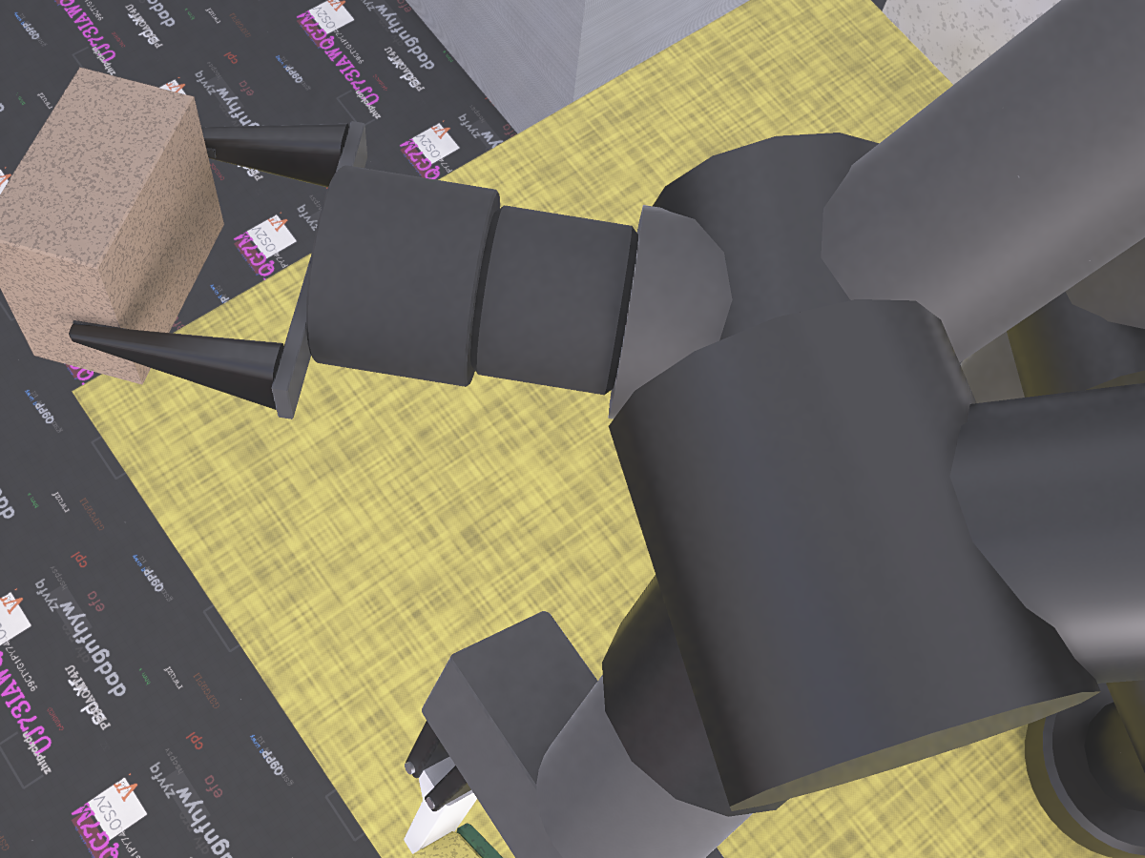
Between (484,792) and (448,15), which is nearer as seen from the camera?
(484,792)

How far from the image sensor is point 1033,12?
3.468ft

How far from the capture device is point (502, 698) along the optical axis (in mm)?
416

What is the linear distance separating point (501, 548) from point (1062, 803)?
35.7 cm

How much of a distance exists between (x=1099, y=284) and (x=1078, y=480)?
1.328ft

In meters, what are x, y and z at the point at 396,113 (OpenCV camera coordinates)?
(-0.269, -0.481, 2.025)

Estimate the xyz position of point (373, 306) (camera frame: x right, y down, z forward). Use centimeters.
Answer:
(-7.2, -4.5, 48.3)

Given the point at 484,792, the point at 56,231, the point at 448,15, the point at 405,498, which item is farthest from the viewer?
the point at 448,15

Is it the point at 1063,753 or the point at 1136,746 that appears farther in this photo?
the point at 1063,753

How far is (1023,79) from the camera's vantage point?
17.26 inches

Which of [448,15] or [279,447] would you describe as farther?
[448,15]

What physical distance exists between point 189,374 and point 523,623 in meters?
0.16

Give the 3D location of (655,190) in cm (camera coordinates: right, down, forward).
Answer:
(5.8, -16.7, 92.6)

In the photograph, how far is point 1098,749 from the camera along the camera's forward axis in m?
0.75

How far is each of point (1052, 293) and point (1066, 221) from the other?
34 mm

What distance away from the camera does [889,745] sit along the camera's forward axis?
25.4 cm

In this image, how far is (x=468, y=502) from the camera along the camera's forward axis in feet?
2.72

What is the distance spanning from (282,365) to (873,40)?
662mm

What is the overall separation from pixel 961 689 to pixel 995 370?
534 millimetres

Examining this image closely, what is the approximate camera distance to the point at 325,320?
0.49 m

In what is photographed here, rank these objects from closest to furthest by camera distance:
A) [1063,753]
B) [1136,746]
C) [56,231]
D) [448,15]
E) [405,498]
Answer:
1. [56,231]
2. [1136,746]
3. [1063,753]
4. [405,498]
5. [448,15]

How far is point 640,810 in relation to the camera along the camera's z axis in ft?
1.16

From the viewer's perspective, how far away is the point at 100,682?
1.67 m
